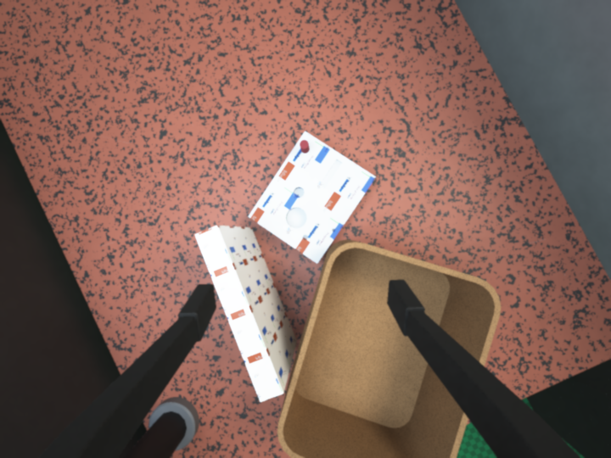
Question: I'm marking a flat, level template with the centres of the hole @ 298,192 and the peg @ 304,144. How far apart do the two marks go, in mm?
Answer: 76

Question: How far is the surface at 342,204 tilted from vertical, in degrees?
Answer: 90

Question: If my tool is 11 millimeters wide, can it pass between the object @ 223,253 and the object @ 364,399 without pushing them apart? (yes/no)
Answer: No.

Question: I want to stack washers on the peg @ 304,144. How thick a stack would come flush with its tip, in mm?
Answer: 29

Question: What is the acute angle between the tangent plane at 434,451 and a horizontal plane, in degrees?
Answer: 90

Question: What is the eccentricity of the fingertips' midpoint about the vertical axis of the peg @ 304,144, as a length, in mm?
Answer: 181

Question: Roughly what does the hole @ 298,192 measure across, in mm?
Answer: 20

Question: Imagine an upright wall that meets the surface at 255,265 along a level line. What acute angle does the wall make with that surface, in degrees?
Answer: 0

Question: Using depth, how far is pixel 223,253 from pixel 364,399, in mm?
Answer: 380

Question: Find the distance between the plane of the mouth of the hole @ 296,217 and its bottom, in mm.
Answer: 16

